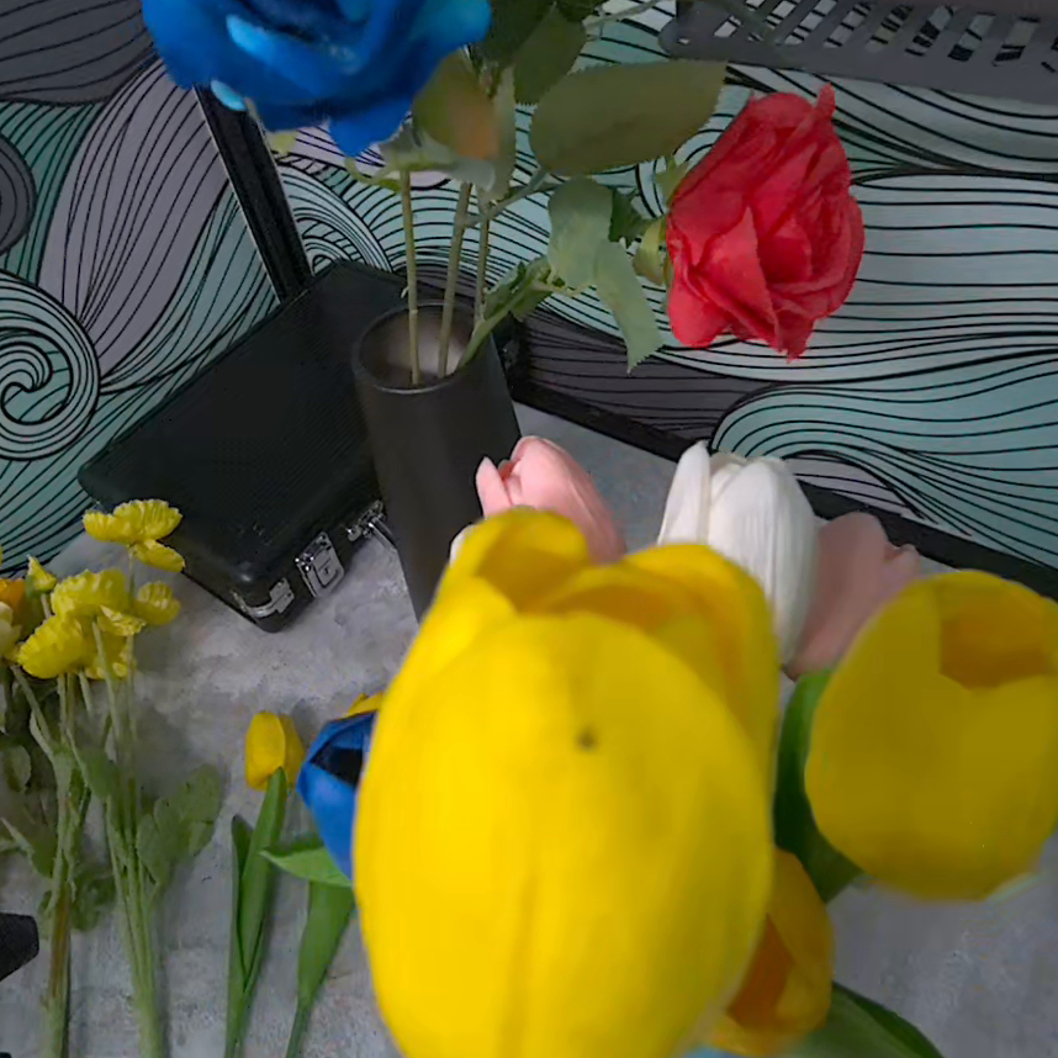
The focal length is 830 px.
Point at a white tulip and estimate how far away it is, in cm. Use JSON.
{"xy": [739, 508], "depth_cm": 17.5}
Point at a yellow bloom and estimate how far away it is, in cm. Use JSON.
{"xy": [961, 698], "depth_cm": 10.6}
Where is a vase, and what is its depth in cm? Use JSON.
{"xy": [443, 421], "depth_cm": 42.4}
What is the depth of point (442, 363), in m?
0.413
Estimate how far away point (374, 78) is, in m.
0.127
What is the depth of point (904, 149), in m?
0.452
